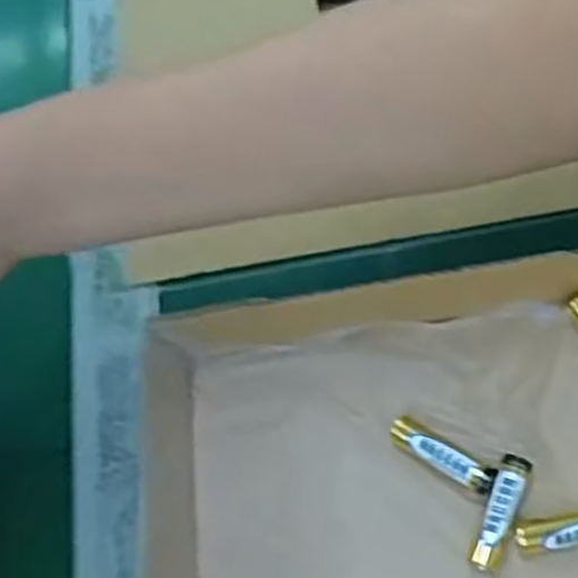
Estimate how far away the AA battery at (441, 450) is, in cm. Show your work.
Endpoints: (391, 425), (490, 486)
Real span: about 5.1 cm
Apparent span = sqrt((490 - 391)^2 + (486 - 425)^2) = 116 px
Focal length: about 880 px
Distance from the camera = focal length * real span / apparent span = 880 * 5.1 / 116 = 38.7 cm
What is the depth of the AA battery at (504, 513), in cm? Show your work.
Endpoints: (518, 456), (480, 570)
Real span: about 5.2 cm
Apparent span = sqrt((518 - 480)^2 + (570 - 456)^2) = 120 px
Distance from the camera = focal length * real span / apparent span = 880 * 5.2 / 120 = 38.1 cm
